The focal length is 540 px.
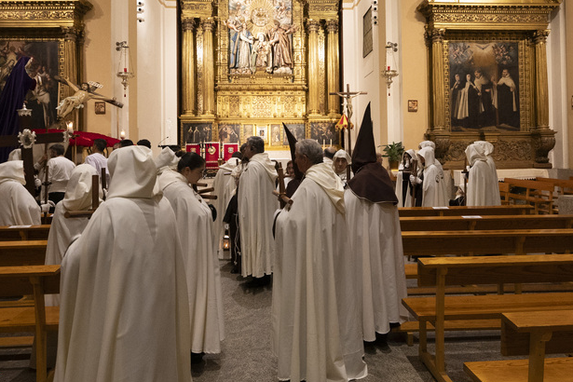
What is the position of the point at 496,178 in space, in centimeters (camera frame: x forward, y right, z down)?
(941, 364, -24)

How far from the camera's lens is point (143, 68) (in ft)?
48.0

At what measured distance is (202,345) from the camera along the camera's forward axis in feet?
13.5

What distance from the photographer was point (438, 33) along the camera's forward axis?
1222cm

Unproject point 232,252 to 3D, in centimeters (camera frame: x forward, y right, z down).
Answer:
(758, -73, 82)

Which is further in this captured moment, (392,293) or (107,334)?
(392,293)

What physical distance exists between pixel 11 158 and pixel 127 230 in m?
5.17

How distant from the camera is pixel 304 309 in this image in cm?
363

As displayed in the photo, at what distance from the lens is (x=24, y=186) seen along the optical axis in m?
6.50

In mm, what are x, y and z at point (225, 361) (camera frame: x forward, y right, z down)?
(4279, -463, 1273)

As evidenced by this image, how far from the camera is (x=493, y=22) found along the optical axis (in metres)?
12.5

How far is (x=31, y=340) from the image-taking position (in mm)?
4504

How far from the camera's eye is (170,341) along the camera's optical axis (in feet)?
8.68

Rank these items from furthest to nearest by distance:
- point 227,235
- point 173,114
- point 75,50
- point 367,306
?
point 173,114 > point 75,50 > point 227,235 > point 367,306

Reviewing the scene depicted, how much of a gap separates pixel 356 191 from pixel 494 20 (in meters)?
10.1

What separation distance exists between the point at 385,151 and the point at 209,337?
26.9ft

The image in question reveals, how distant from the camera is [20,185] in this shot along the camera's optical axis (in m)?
6.34

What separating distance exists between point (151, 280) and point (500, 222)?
4.18 m

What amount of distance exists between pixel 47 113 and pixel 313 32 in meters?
9.74

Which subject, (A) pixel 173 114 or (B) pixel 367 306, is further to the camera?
(A) pixel 173 114

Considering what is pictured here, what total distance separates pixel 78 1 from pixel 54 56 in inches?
54.7

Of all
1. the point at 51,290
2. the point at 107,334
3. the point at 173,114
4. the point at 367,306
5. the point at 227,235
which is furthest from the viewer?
the point at 173,114

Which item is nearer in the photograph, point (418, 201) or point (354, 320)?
point (354, 320)
